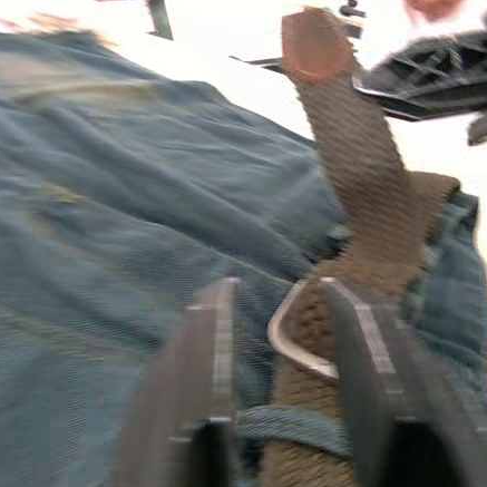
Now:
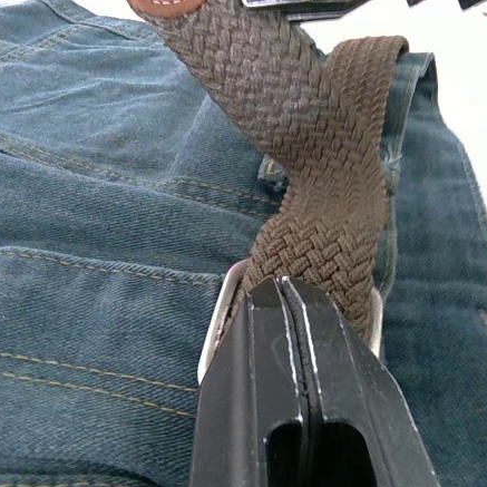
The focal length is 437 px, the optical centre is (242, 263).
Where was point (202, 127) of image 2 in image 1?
[296, 194]
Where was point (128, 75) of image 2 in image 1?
[247, 149]
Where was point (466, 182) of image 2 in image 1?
[481, 288]
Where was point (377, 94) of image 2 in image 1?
[429, 207]
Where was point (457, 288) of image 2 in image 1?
[453, 346]
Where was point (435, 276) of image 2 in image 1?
[439, 335]
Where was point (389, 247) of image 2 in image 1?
[411, 303]
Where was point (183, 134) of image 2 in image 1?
[280, 198]
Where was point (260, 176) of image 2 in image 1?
[328, 235]
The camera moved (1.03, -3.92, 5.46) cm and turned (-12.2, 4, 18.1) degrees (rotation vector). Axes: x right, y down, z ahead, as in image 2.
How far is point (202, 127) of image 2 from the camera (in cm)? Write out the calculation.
In image 1: (296, 194)
Lens distortion: small
Corrected for the turn = (296, 194) rotated by (12.2, -4, -18.1) degrees = (227, 86)
Shift in y = 86 - 127 = -41 px
Pixels from centre = 86 - 263 = -177 px
Depth = (focal length * move down - pixels from centre * move ahead) / shift = (437 * (-3.92) - (-177) * 5.46) / (-41) = (-1713.04 - (-966.42)) / (-41) = -746.62 / (-41) = 18.2 cm
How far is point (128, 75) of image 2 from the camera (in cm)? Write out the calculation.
In image 1: (247, 149)
Lens distortion: small
Corrected for the turn = (247, 149) rotated by (12.2, -4, -18.1) degrees = (162, 52)
Shift in x = 162 - 128 = 34 px
Pixels from centre = 162 - 242 = -80 px
Depth = (focal length * move right - pixels from centre * move ahead) / shift = (437 * 1.03 - (-80) * 5.46) / 34 = (450.11 - (-436.8)) / 34 = 886.91 / 34 = 26.1 cm
